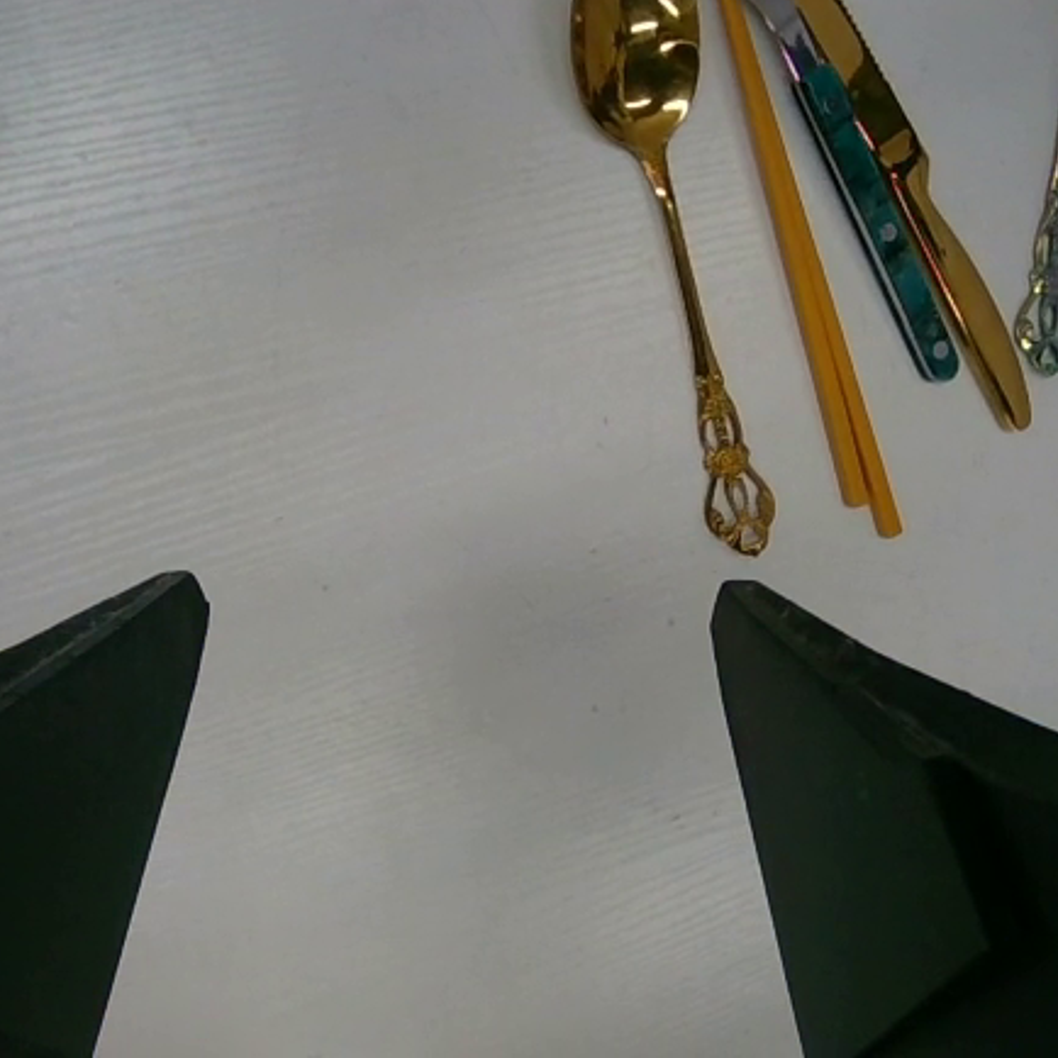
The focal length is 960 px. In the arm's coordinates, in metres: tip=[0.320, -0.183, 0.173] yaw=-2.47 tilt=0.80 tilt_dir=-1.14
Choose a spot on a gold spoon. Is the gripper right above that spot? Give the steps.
Gold spoon: pixel (637, 35)
Going straight down, the gripper lands at: (356, 488)
Gap right in the picture ≈ 0.077 m
Gap up in the picture ≈ 0.133 m
Picture right, in the arm's axes = (cos(yaw), sin(yaw)) = (cos(-2.47), sin(-2.47)) = (-0.783, -0.622)
Picture up, in the arm's axes = (-sin(yaw), cos(yaw)) = (0.622, -0.783)
Move = gap right × picture right + gap up × picture up = 0.077 × (-0.783, -0.622) + 0.133 × (0.622, -0.783) = (0.022, -0.152) m
Goal = tip + move = (0.320, -0.183) + (0.022, -0.152) = (0.342, -0.335) m
Length of the move = √(0.022² + (-0.152)²) = 0.154 m
Lined up (within 0.02 m)? 0.154 ≥ 0.02, so no
